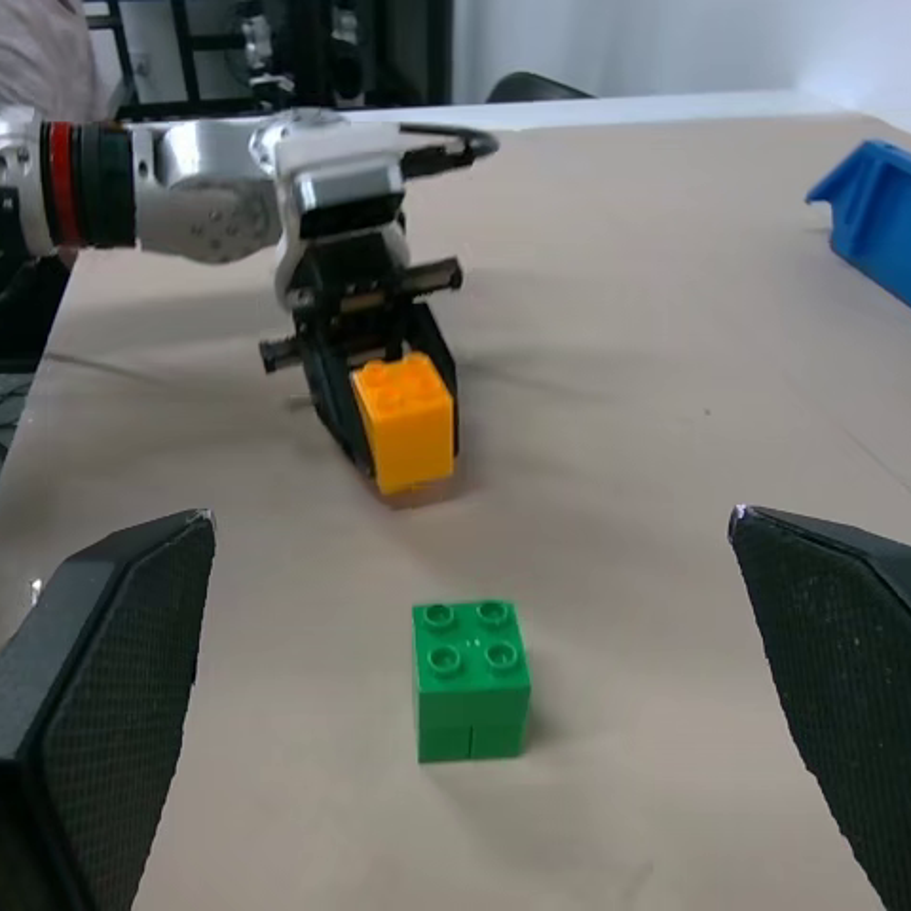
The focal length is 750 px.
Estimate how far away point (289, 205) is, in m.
0.30
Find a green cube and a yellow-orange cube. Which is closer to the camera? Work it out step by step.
Green cube: at (473, 672), depth ≈ 20.1 cm
Yellow-orange cube: at (405, 403), depth ≈ 28.5 cm
Compare the depths: 20.1 < 28.5
Closer to the camera: green cube
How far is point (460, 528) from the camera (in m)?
0.31
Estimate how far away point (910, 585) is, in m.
0.07
